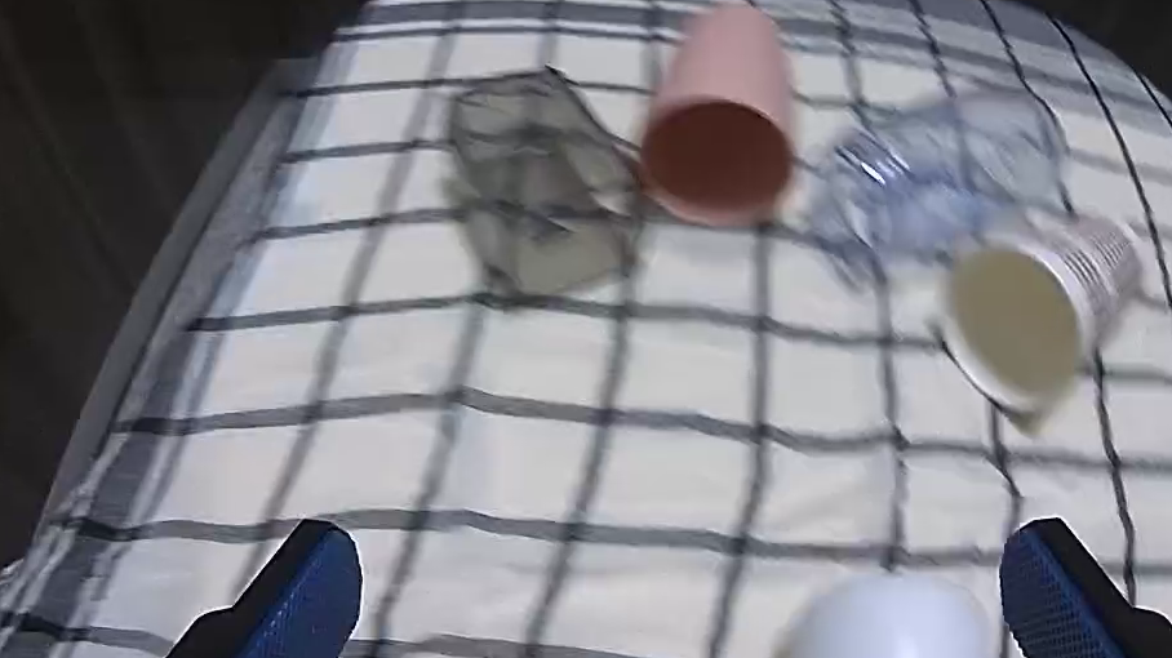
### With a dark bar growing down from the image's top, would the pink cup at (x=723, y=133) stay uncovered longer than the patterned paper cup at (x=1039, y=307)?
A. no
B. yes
A.

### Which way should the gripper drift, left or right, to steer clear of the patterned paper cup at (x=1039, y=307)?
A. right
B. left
B.

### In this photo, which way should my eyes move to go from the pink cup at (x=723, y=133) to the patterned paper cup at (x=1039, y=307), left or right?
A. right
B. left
A.

